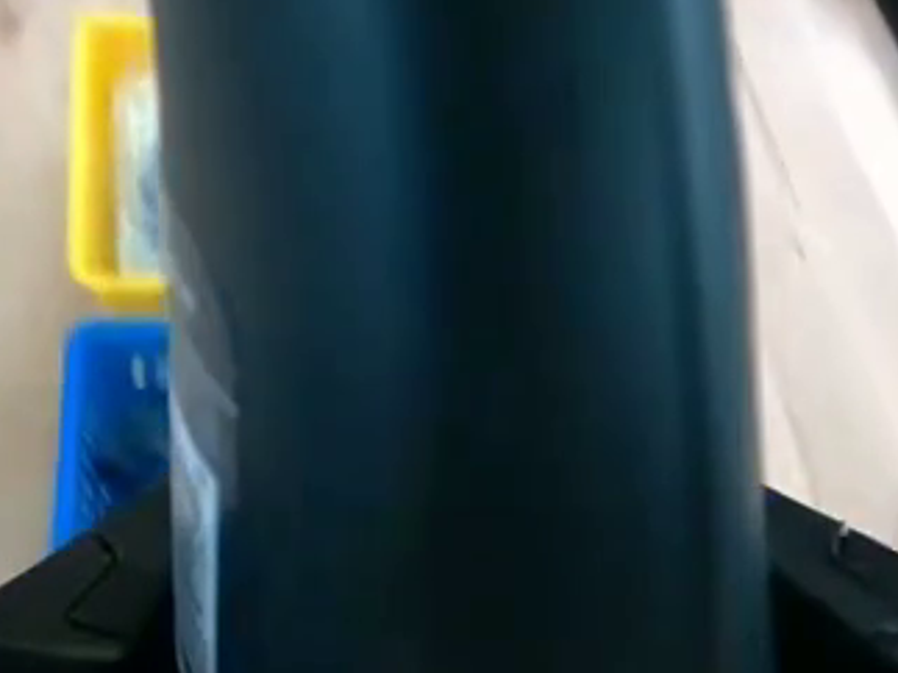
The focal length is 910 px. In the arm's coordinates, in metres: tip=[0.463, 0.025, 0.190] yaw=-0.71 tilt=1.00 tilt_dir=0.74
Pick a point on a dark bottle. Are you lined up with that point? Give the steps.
Dark bottle: pixel (449, 159)
Spot straight below the gripper: (427, 455)
Offset right in the image ≈ -0.016 m (measured parallel to the ground, though from here the point appears right of the landing spot)
Offset up in the image ≈ -0.011 m (measured parallel to the ground, though from here the point appears above the landing spot)
Image right, in the arm's axes = (cos(yaw), sin(yaw)) = (cos(-0.71), sin(-0.71)) = (0.758, -0.652)
Image up, in the arm's axes = (-sin(yaw), cos(yaw)) = (0.652, 0.758)
Move = offset right * image right + offset up * image up = -0.016 * (0.758, -0.652) + (-0.011) * (0.652, 0.758) = (-0.019, 0.002) m
Target = tip + move = (0.463, 0.025) + (-0.019, 0.002) = (0.444, 0.027) m
Length of the move = sqrt((-0.019)^2 + 0.002^2) = 0.019 m
Lined up (within 0.02 m)? 0.019 < 0.02, so yes
